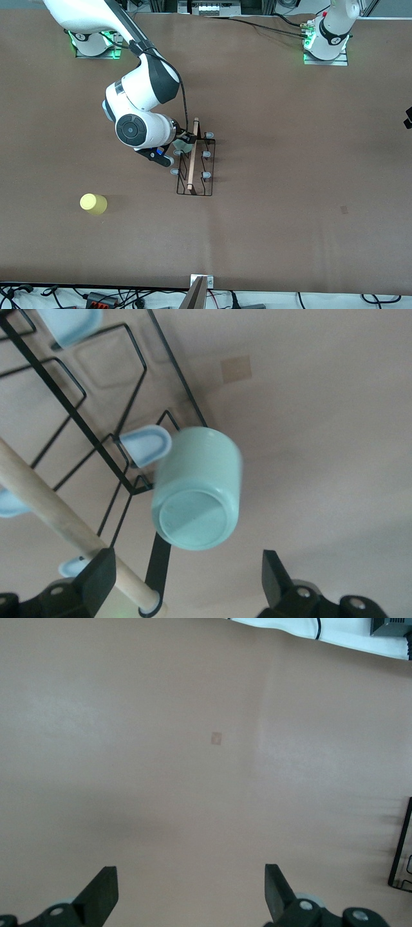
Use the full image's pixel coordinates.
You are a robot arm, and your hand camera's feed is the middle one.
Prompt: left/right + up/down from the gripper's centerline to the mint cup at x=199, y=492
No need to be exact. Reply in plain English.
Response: 1 cm to the right and 4 cm up, then it's aligned.

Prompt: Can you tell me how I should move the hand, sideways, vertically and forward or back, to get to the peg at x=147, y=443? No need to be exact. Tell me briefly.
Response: 2 cm to the left, 7 cm up and 2 cm back.

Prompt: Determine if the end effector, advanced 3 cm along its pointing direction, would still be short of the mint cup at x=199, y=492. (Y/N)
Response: N.

